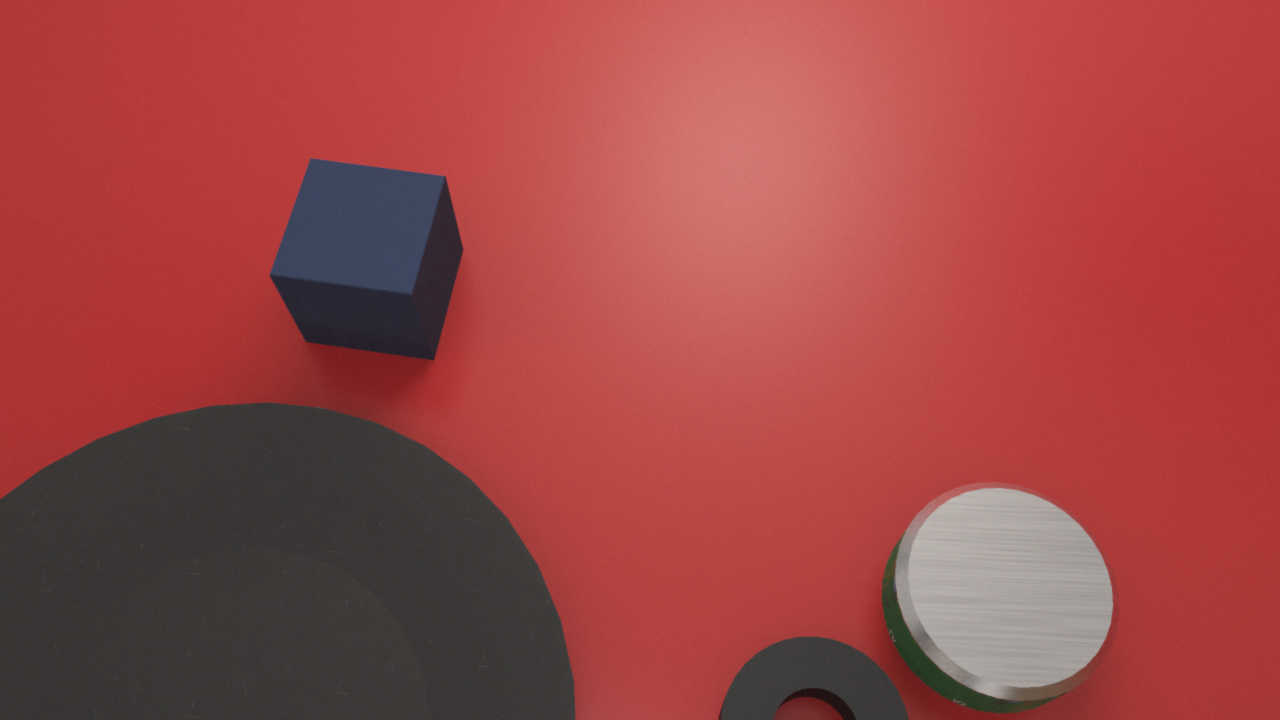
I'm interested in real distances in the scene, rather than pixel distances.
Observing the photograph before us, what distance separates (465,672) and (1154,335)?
34.0 centimetres

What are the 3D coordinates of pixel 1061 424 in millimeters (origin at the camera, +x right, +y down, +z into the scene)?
(185, 28, 497)

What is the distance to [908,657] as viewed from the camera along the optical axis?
0.439 m

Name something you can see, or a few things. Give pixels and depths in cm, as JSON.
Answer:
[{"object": "can", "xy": [999, 598], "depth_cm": 42.7}]

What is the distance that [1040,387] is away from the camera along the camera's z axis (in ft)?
1.658

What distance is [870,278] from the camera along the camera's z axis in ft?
1.740

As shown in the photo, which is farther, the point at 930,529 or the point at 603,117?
the point at 603,117

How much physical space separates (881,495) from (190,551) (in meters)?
0.288

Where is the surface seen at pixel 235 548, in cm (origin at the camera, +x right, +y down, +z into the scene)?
(-16.6, 7.7, 46.5)

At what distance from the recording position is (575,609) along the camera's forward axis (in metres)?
0.459

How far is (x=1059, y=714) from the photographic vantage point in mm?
442

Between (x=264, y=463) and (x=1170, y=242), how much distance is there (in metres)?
0.426

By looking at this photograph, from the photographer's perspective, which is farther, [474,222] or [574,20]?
[574,20]

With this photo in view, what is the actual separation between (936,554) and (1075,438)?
0.346 ft

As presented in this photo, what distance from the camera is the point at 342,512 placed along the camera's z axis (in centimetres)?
46.6

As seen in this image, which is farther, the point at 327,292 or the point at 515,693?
the point at 327,292

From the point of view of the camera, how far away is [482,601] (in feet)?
1.459

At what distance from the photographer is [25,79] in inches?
22.80
